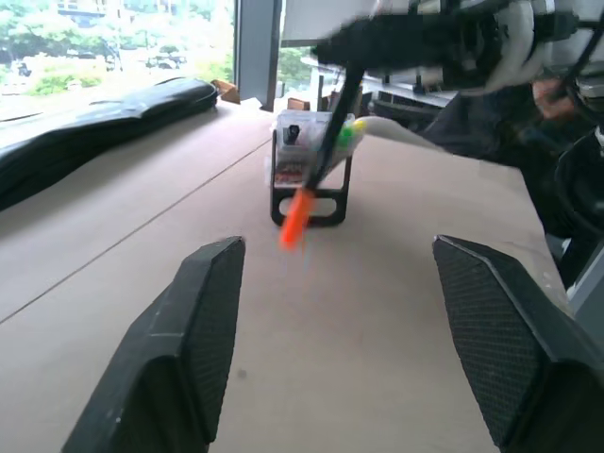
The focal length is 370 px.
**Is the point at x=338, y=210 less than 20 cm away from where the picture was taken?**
no

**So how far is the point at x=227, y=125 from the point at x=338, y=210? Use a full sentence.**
The vector from the point at x=227, y=125 to the point at x=338, y=210 has a length of 29.5 cm.

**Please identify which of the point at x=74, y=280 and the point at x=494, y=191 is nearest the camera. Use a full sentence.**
Between the point at x=74, y=280 and the point at x=494, y=191, the one closer to the camera is the point at x=74, y=280.

